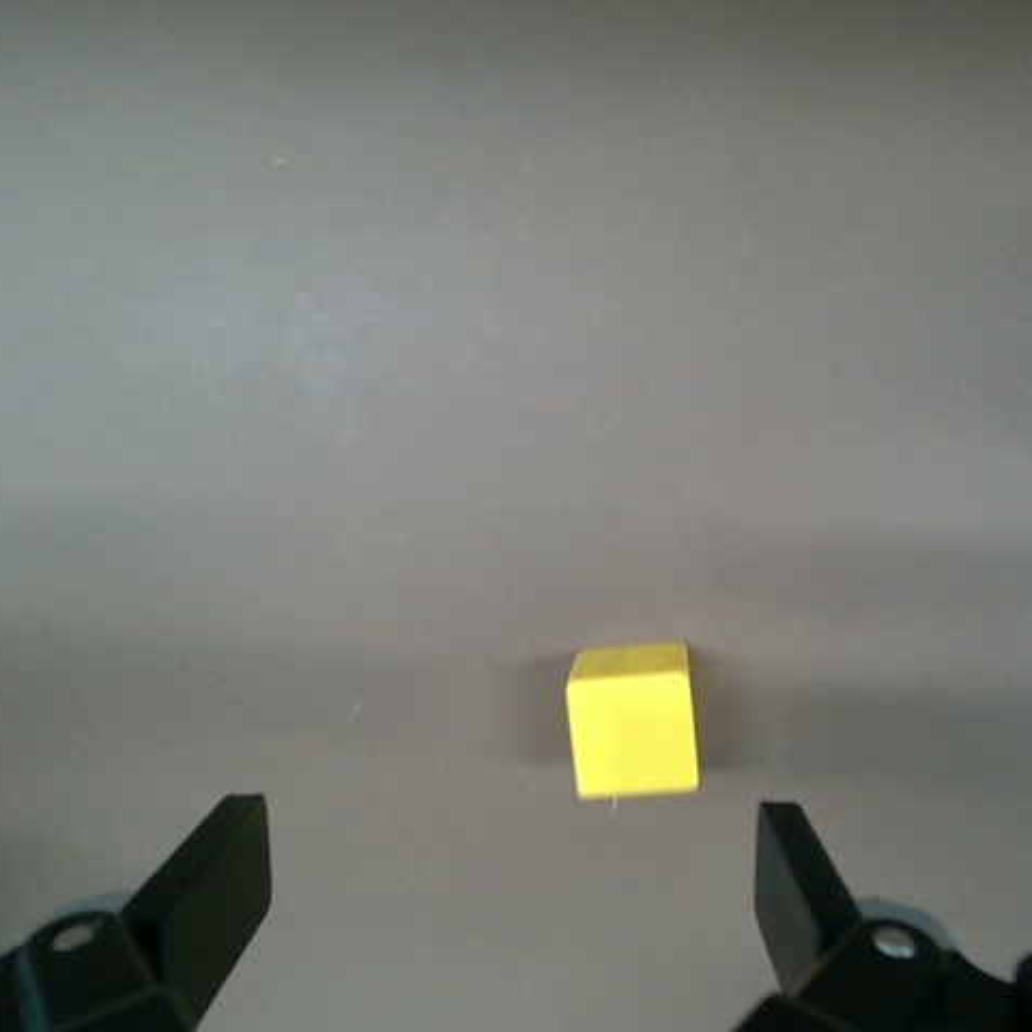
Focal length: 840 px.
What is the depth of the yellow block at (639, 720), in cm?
34.0
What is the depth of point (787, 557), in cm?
37.0
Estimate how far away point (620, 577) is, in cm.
37.9
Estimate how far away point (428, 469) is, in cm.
38.1
